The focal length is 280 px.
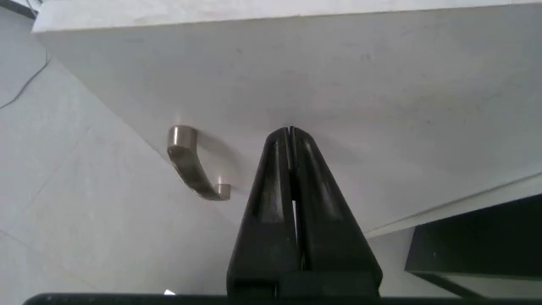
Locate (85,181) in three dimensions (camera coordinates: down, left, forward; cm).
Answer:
(11.0, 70.7, 104.7)

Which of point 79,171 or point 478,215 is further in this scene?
point 79,171

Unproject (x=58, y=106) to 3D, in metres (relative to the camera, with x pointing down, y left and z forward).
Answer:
(-0.209, 0.952, 1.227)

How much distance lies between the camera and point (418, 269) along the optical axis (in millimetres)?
783

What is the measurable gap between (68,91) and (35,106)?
15.5 cm

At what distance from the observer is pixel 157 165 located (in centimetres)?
105.6

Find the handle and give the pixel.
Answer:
(196, 165)

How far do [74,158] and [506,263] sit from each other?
4.479 feet

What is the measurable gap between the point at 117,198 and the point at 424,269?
1.026 metres

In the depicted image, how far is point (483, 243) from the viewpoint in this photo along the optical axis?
22.85 inches

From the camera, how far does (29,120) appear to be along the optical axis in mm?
1205

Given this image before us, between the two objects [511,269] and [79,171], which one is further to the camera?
[79,171]

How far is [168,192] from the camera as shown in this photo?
100.3cm

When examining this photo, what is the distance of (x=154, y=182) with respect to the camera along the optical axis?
1026mm

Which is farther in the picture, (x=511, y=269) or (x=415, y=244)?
(x=415, y=244)

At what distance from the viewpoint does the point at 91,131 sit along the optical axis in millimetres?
1149

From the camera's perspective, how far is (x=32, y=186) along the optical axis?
3.453 ft

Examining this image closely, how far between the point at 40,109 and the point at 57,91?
110 mm
